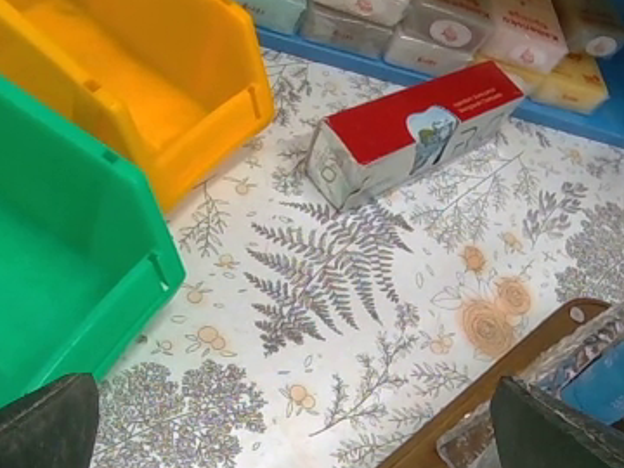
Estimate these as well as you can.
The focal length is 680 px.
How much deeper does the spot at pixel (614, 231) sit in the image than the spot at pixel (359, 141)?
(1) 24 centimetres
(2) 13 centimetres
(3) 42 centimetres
2

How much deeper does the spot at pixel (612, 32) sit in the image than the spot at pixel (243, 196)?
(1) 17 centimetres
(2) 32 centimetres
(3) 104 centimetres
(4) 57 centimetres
1

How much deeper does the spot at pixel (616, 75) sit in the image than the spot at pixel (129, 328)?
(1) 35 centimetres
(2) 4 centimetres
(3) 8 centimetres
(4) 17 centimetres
1

